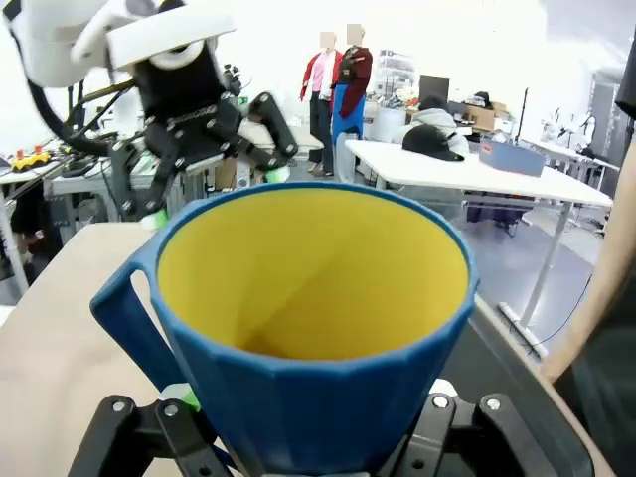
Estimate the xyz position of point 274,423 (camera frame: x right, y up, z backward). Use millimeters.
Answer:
(-8, -34, -63)

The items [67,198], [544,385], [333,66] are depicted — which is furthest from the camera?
[333,66]

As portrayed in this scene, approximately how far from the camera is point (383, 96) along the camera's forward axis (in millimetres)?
4226

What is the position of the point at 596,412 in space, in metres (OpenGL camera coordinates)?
(0.296, -0.177, -0.269)

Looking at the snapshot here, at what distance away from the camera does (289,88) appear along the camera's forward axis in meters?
3.988

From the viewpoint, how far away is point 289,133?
0.934ft

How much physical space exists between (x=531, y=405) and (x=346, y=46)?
3.748 meters

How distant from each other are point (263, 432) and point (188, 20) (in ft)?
0.707

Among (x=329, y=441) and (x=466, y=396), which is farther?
(x=466, y=396)

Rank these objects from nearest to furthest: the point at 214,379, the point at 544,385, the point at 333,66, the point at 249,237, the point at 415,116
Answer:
the point at 214,379
the point at 249,237
the point at 544,385
the point at 415,116
the point at 333,66

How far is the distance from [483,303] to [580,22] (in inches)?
231.12

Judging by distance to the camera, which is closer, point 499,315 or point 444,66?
point 499,315

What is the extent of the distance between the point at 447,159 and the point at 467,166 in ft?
0.271

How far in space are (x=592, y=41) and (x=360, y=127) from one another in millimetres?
4296

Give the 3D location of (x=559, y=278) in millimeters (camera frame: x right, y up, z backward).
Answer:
(1809, -244, -2267)

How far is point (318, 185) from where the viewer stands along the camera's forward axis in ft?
0.361

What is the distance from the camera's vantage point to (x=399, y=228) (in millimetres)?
105

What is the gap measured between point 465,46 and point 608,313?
4.689 metres

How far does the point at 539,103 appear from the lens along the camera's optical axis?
4.048 meters

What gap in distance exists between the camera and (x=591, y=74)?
3.859m

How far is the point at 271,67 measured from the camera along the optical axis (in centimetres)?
383.5

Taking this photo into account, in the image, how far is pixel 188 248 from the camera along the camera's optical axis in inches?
3.56
